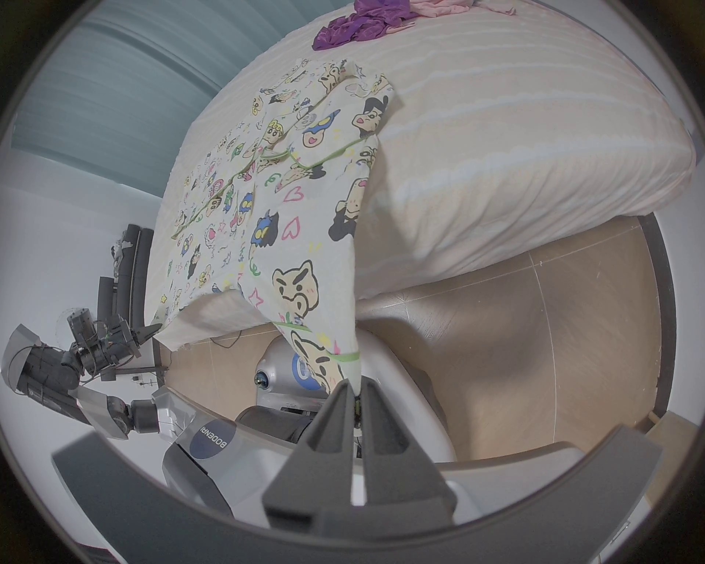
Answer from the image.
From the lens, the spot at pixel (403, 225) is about 7 inches away.
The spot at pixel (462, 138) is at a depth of 5 inches.
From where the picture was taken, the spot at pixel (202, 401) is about 41 inches away.
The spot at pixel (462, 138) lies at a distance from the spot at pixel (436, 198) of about 3 inches.
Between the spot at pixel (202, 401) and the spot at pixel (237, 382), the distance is 25 inches.
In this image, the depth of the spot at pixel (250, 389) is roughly 32 inches.
